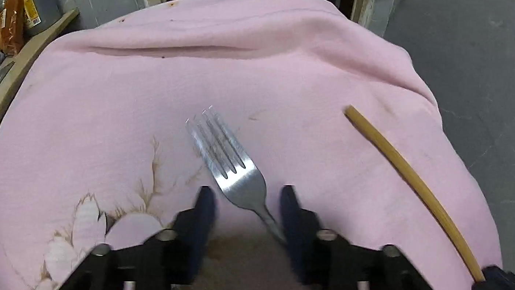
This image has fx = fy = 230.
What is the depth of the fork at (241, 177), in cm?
13.4
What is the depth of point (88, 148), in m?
0.136
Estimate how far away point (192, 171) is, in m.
0.127
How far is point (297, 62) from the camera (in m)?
0.185
